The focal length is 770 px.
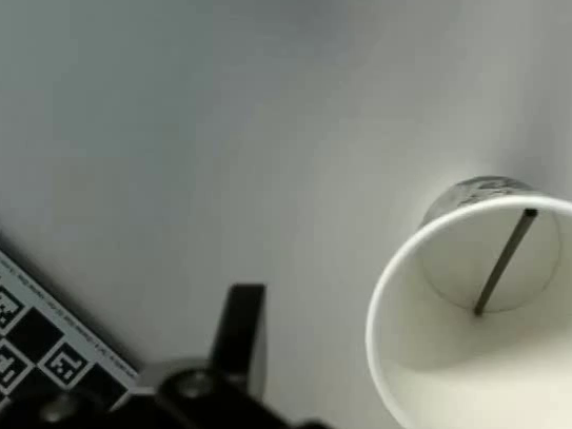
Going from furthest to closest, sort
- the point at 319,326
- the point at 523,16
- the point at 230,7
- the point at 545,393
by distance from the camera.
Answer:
the point at 319,326
the point at 230,7
the point at 523,16
the point at 545,393

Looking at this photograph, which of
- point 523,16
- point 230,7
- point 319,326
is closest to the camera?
point 523,16

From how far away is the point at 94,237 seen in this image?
1.202 feet

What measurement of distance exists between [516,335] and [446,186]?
0.070 metres

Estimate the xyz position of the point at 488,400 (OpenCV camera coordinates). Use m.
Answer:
(0.072, 0.066, 0.269)

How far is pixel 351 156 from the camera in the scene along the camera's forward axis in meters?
0.336

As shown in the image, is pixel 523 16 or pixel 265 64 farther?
pixel 265 64

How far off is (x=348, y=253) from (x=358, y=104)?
67mm

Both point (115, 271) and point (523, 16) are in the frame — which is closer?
point (523, 16)

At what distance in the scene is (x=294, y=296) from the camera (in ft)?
1.170

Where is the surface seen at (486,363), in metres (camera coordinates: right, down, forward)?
(0.078, 0.058, 0.295)

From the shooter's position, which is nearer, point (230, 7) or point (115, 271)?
point (230, 7)

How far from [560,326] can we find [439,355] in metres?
0.049

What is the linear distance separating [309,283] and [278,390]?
57mm

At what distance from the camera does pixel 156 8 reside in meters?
0.337

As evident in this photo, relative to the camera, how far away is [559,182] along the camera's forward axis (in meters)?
0.323

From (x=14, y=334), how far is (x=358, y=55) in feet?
0.680

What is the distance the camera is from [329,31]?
32.6cm

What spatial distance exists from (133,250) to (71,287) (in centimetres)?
3.8

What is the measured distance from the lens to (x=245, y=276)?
358mm

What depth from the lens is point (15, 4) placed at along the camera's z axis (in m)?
0.348

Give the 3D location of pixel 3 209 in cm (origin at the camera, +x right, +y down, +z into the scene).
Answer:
(-13.3, -0.2, 37.1)

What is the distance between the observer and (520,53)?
31.4 centimetres
